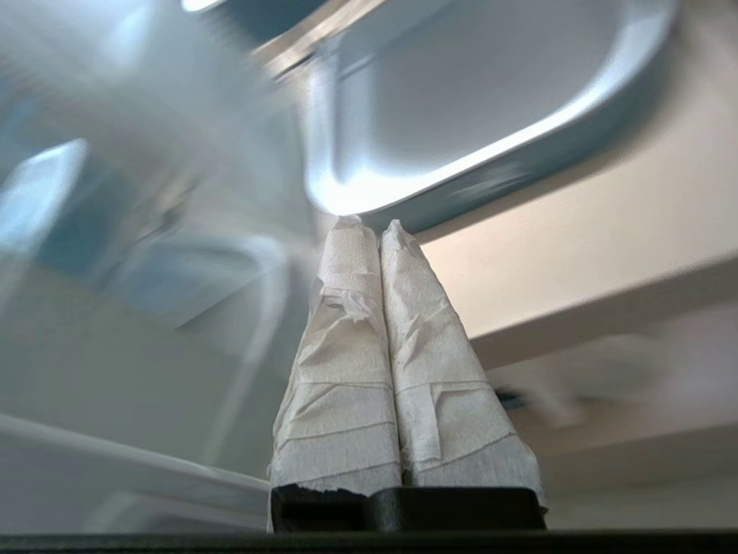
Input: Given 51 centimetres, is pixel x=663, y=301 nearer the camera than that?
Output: yep
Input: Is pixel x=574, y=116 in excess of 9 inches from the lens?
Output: yep
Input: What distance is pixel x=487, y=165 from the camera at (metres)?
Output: 0.45
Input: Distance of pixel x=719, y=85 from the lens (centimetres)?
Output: 40
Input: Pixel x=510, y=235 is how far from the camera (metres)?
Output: 0.46
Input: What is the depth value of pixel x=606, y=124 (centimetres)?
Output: 43
